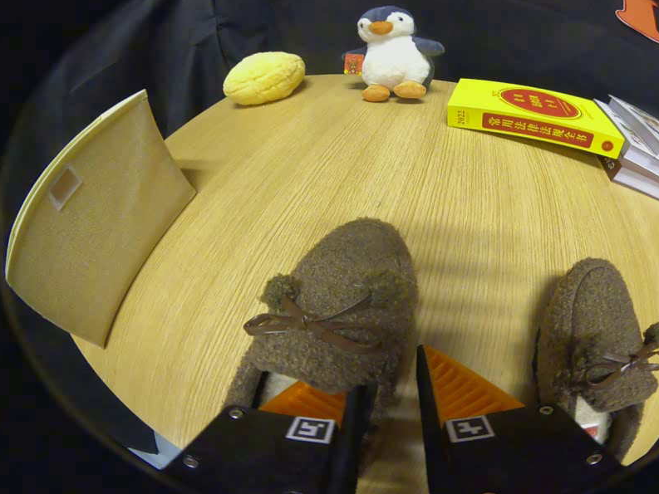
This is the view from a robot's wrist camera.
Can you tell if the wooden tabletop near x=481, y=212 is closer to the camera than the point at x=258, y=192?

Yes.

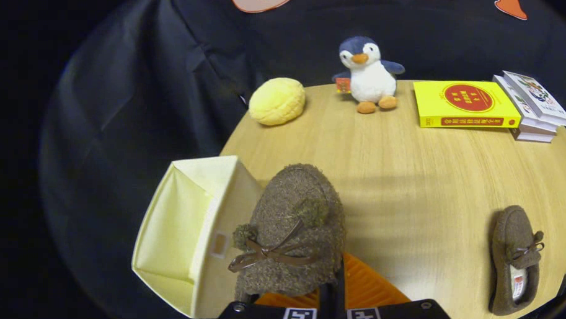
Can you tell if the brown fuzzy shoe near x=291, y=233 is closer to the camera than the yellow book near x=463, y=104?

Yes.

